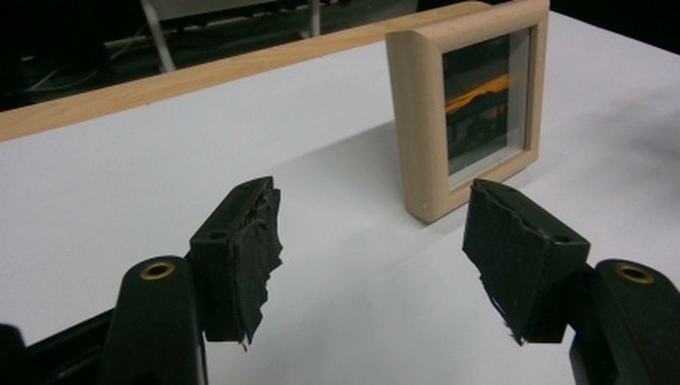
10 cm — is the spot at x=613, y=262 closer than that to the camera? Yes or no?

Yes.

